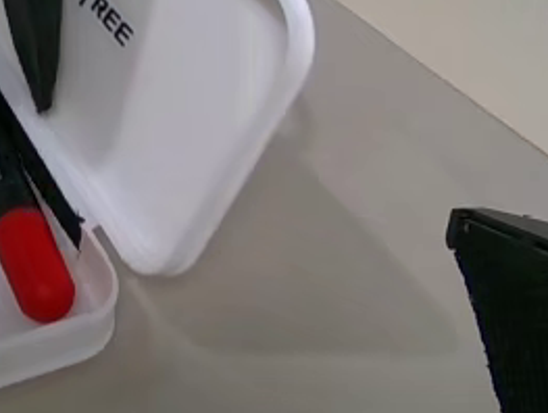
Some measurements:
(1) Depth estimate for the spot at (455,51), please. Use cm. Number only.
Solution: 39.4
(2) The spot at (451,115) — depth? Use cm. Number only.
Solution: 34.9
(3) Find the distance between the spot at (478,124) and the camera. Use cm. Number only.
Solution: 34.8
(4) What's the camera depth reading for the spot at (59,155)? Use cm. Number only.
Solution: 24.9
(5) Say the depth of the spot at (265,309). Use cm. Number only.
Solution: 24.3
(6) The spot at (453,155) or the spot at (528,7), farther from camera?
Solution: spot at (528,7)
